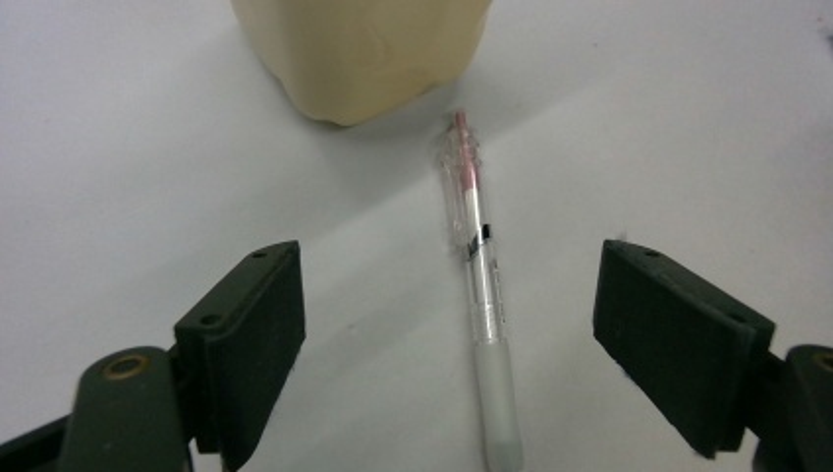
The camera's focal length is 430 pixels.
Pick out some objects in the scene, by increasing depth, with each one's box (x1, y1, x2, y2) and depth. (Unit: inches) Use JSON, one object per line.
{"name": "beige plastic container", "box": [232, 0, 489, 126], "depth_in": 5.2}
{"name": "clear plastic pen", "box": [442, 112, 523, 472], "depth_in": 7.2}

